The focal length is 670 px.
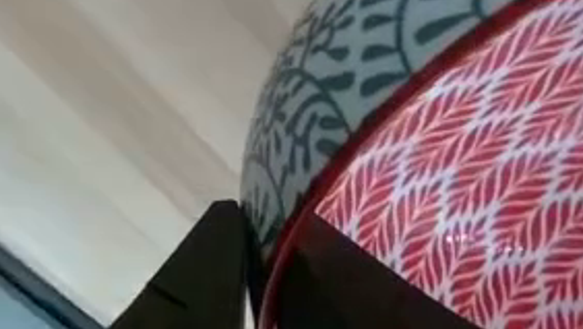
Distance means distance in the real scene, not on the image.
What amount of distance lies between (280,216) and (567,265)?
3.71 inches

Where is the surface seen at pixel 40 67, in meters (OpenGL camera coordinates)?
(-0.075, 0.029, -0.193)

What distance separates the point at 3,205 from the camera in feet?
0.77

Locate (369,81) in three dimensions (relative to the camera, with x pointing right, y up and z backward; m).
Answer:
(0.009, 0.010, -0.078)

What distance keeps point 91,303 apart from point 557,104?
0.20 m

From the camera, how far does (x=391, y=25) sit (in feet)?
0.26

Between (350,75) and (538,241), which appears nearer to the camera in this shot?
(350,75)

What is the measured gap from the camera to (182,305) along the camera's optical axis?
70mm

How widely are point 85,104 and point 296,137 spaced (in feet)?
0.44

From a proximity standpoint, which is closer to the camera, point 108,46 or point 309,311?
point 309,311

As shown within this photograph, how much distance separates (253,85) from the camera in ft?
0.64

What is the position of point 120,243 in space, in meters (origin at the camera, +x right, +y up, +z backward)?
(-0.063, -0.029, -0.244)

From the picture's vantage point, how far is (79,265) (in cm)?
25.3

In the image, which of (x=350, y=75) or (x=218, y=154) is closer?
(x=350, y=75)

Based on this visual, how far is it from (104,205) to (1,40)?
7.1 cm

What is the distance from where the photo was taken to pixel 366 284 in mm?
77

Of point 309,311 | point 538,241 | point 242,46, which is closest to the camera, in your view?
point 309,311

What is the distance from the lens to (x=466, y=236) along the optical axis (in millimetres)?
150

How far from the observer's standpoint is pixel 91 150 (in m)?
0.21

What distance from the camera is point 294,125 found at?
87 mm

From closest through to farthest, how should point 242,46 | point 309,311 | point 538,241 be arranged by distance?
point 309,311, point 538,241, point 242,46

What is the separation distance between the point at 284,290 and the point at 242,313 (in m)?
0.01

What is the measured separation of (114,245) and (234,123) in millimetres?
76
